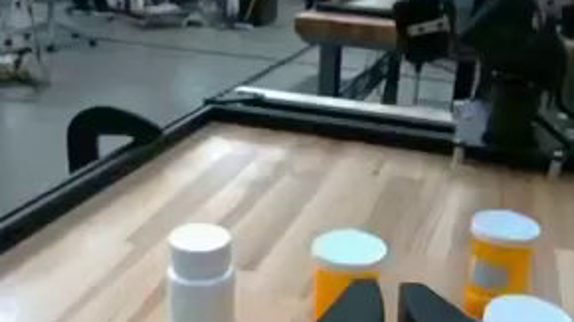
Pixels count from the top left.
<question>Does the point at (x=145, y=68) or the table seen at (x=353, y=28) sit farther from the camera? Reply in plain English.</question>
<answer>Of the two, the point at (x=145, y=68) and the table seen at (x=353, y=28), the farther is the point at (x=145, y=68).</answer>
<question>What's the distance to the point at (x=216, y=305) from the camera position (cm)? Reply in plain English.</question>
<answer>Seen from the camera, the point at (x=216, y=305) lies at a depth of 37 centimetres.</answer>
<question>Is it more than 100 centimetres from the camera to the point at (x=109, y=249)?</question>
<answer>no</answer>
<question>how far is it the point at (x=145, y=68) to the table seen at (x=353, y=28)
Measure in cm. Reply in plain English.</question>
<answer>The point at (x=145, y=68) and the table seen at (x=353, y=28) sit about 295 centimetres from each other.</answer>
